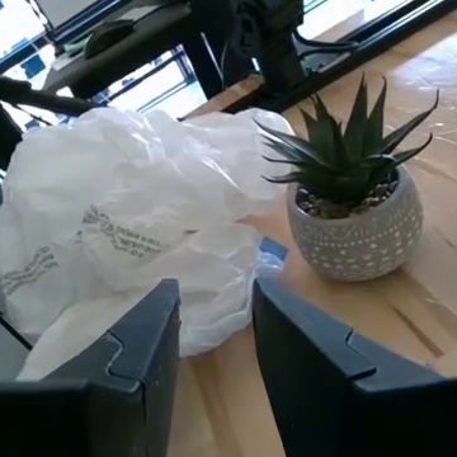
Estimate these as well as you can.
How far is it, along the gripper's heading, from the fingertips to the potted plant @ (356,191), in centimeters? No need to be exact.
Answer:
about 17 cm
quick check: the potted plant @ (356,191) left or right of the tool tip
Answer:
right
